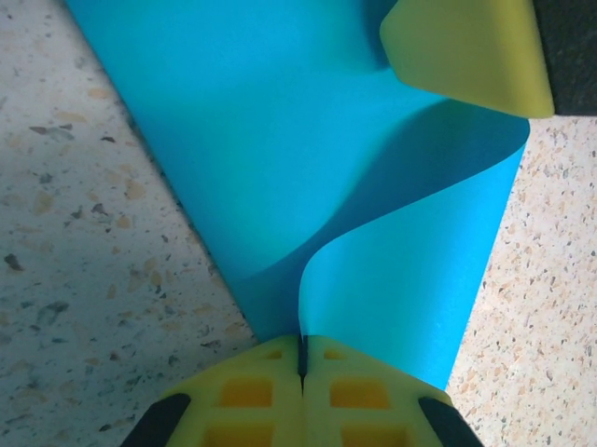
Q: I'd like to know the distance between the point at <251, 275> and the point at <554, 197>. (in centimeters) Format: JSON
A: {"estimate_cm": 11.6}
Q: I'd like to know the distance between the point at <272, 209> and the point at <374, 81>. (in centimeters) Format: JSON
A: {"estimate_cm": 4.2}
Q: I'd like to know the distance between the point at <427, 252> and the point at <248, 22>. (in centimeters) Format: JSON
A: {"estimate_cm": 7.5}
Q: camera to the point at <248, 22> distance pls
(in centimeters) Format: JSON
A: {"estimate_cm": 7.6}
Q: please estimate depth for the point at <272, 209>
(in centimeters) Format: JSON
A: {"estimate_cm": 8.5}
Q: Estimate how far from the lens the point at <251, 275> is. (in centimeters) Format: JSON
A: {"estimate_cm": 8.6}
